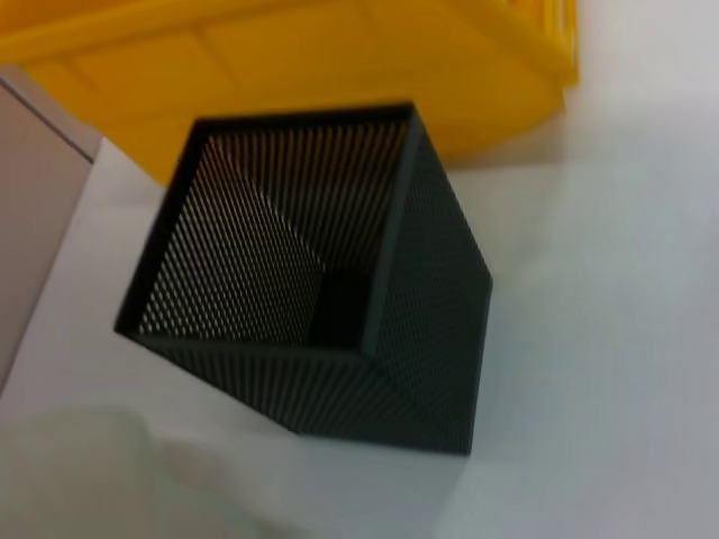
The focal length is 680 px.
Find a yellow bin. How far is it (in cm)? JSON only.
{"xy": [138, 66], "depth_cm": 26.3}
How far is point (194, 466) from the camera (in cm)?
27.6
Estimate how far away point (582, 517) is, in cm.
21.5
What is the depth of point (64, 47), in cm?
25.2
